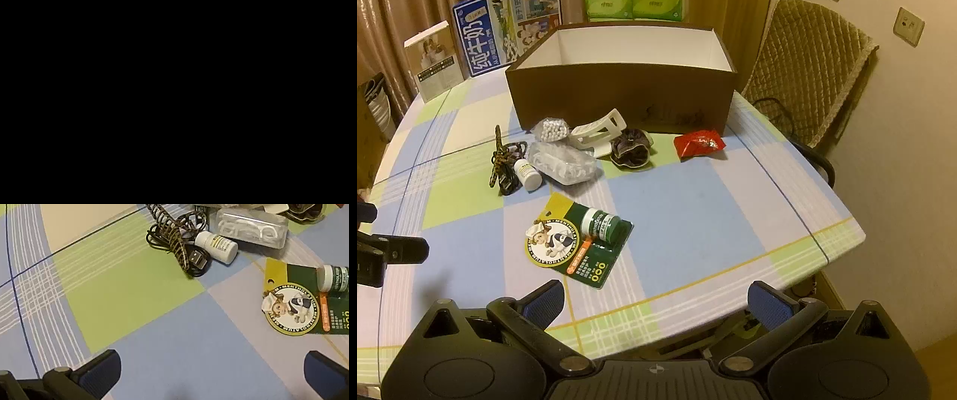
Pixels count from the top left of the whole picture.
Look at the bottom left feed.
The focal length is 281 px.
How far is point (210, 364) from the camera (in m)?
0.28
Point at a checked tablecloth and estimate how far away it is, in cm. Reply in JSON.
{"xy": [180, 332], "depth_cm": 29.4}
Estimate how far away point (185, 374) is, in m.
0.27
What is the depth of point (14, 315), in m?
0.30
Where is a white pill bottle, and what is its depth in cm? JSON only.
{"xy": [218, 244], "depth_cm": 32.3}
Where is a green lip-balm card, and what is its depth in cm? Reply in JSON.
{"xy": [309, 298], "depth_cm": 31.1}
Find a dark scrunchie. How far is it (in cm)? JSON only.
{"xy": [305, 206], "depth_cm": 35.2}
